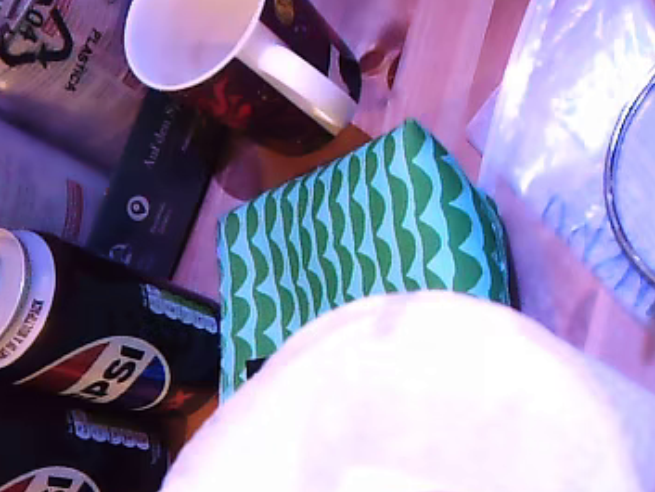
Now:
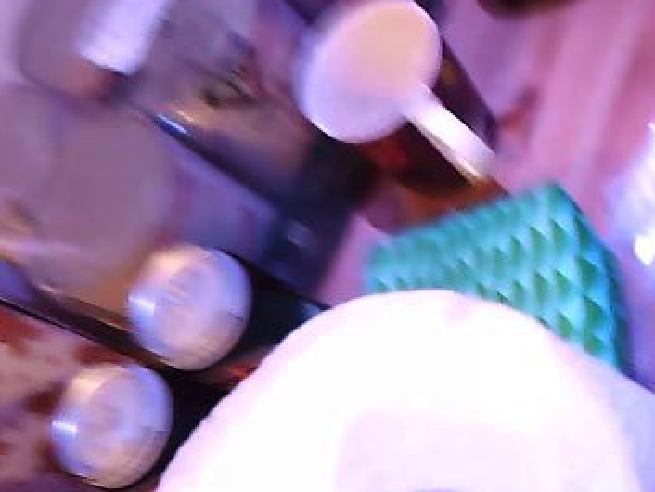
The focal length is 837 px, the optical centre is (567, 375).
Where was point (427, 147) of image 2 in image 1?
[273, 95]
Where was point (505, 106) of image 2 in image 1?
[366, 46]
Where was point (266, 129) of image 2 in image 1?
[83, 87]
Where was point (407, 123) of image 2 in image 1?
[244, 68]
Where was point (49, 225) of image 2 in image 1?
out of view
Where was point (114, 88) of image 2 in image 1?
out of view
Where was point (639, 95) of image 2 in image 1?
[512, 21]
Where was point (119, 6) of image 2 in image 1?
out of view
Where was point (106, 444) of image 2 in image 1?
out of view
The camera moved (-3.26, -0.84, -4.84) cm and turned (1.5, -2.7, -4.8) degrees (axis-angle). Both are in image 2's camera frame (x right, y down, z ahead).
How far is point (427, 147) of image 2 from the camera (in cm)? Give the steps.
Match in image 1: (273, 95)
Lens distortion: small
Corrected for the turn = (273, 95) rotated by (-1.5, 2.7, 4.8) degrees = (342, 102)
Shift in x = 342 - 427 = -85 px
Pixels from centre = 342 - 567 = -225 px
Depth = (focal length * move right - pixels from centre * move ahead) / shift = (837 * (-3.26) - (-225) * (-4.84)) / (-85) = (-2728.62 - 1089) / (-85) = -3817.62 / (-85) = 44.9 cm
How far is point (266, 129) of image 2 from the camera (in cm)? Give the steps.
Match in image 1: (83, 87)
Lens distortion: small
Corrected for the turn = (83, 87) rotated by (-1.5, 2.7, 4.8) degrees = (162, 82)
Shift in x = 162 - 266 = -104 px
Pixels from centre = 162 - 567 = -405 px
Depth = (focal length * move right - pixels from centre * move ahead) / shift = (837 * (-3.26) - (-405) * (-4.84)) / (-104) = (-2728.62 - 1960.2) / (-104) = -4688.82 / (-104) = 45.1 cm
